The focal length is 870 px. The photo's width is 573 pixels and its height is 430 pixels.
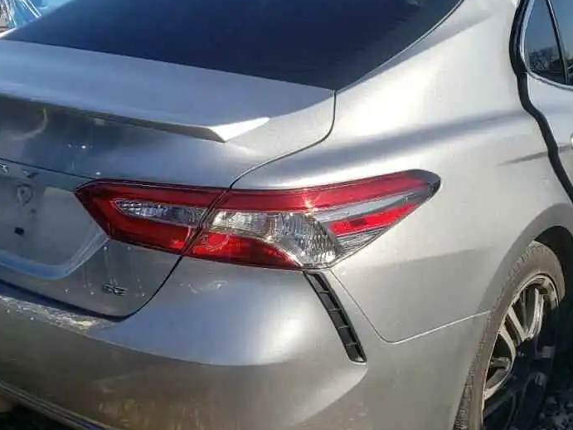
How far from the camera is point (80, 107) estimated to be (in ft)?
6.65

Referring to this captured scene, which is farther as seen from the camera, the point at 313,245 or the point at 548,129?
the point at 548,129

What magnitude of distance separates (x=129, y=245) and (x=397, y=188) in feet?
2.07

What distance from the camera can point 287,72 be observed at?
2.29m

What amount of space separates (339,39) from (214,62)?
359 millimetres

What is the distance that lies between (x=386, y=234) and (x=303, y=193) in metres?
0.23

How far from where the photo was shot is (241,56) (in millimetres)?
2409

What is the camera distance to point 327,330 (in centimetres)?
191

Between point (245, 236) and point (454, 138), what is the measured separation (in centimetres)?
70

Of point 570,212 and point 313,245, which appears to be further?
point 570,212

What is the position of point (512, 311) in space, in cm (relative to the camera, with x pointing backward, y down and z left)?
(-268, 30, -70)

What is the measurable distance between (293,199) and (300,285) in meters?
0.19

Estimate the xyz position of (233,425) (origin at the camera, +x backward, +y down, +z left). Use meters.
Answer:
(-1.89, 0.46, 0.12)

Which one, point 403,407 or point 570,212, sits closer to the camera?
point 403,407

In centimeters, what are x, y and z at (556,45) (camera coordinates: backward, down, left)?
(-289, -57, -90)

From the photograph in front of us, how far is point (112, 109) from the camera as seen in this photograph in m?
2.01

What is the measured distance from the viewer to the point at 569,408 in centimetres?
322

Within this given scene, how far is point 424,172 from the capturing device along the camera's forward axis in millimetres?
2105

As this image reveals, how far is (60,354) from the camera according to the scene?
6.59ft

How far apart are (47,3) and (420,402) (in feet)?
13.3

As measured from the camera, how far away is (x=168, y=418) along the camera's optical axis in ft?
6.32
